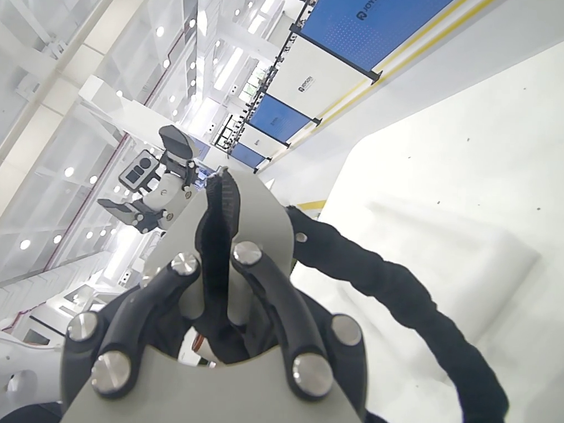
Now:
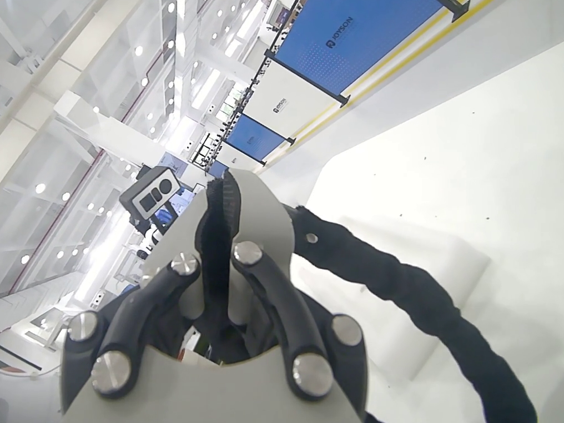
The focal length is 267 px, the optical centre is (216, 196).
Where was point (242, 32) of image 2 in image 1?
[266, 7]
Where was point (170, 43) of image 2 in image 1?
[192, 22]
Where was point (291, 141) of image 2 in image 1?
[317, 121]
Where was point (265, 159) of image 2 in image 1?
[289, 140]
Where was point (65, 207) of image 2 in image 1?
[92, 190]
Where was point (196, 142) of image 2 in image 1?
[218, 124]
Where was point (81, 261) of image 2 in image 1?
[109, 241]
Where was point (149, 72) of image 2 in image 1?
[170, 54]
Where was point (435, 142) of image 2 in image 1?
[480, 122]
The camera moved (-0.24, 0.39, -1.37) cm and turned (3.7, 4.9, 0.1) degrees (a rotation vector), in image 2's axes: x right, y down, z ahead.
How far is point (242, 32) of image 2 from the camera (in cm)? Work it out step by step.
Match in image 1: (266, 7)
Lens distortion: too large to triangulate
Depth by eye ≈ 684.5 cm
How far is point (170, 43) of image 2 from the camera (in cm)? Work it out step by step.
Match in image 1: (192, 22)
Lens distortion: small
Corrected for the turn = (192, 22) rotated by (-3.7, -4.9, -0.1) degrees = (170, 44)
Shift in y = 44 − 43 = 1 px, too small to triangulate
Depth by eye ≈ 654.8 cm
